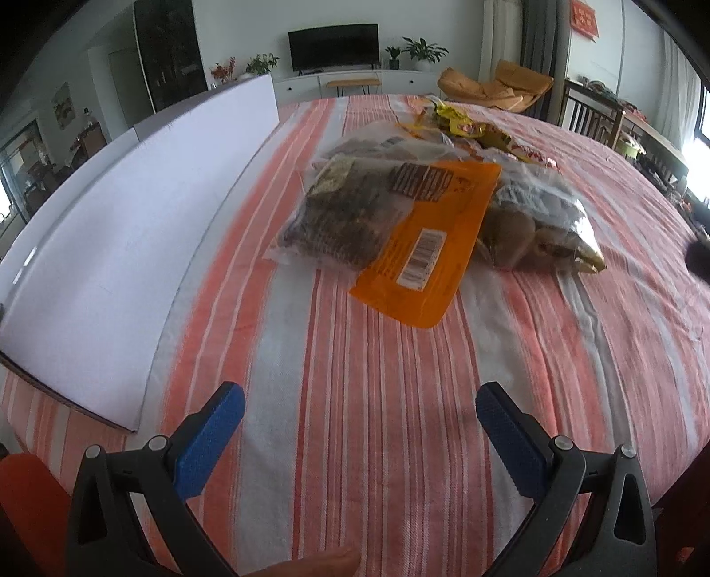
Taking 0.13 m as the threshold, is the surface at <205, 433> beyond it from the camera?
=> No
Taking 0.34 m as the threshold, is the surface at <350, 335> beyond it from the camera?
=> No
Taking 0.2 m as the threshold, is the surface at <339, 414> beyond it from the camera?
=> No
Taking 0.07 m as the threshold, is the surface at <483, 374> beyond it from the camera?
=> Yes
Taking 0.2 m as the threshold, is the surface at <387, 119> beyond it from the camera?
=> Yes
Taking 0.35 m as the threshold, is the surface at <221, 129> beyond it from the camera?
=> No
